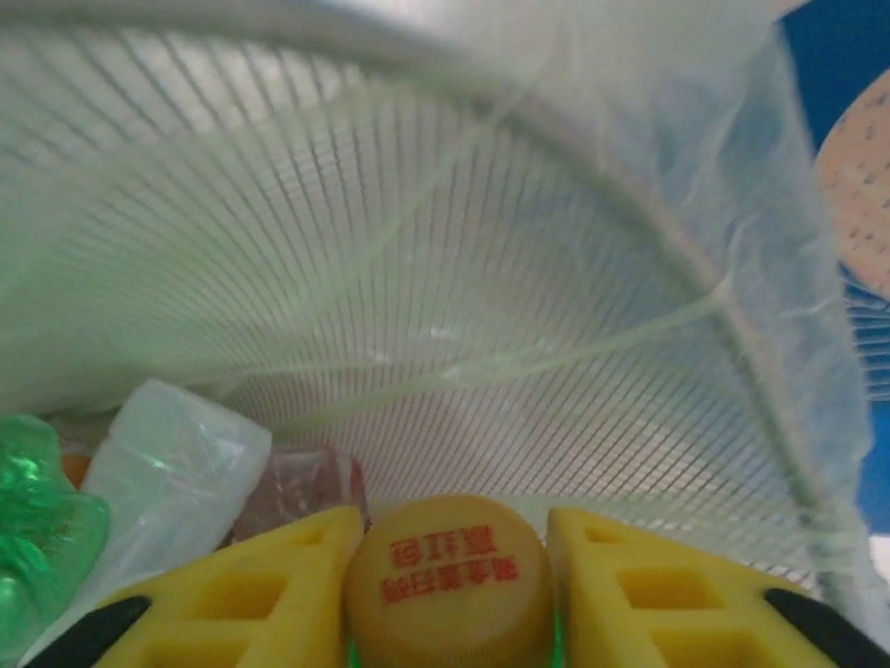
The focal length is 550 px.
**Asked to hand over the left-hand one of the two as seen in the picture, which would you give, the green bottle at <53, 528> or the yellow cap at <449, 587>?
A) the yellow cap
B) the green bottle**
B) the green bottle

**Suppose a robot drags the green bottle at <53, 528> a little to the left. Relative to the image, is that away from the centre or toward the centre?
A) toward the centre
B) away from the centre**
B) away from the centre

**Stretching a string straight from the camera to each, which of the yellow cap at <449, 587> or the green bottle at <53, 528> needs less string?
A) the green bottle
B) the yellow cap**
B) the yellow cap

